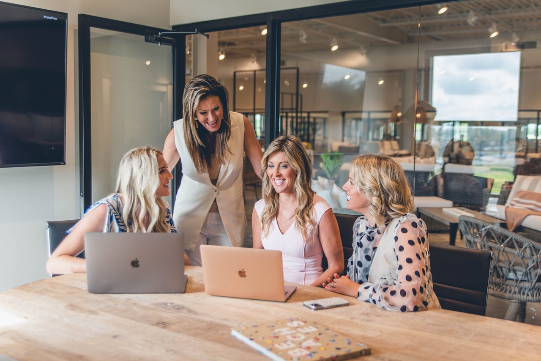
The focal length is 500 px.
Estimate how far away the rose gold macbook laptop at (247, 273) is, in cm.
187.1
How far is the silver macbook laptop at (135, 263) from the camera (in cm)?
192.5
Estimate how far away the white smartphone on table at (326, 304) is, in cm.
183.8
